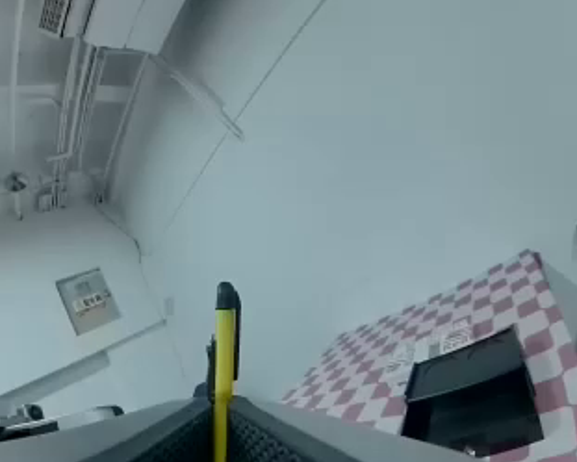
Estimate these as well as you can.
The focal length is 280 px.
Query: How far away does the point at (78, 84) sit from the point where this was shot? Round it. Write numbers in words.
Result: One hundred fifty-four centimetres
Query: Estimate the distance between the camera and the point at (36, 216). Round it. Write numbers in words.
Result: Two hundred three centimetres
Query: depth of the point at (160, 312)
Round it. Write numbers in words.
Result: Two hundred forty-seven centimetres
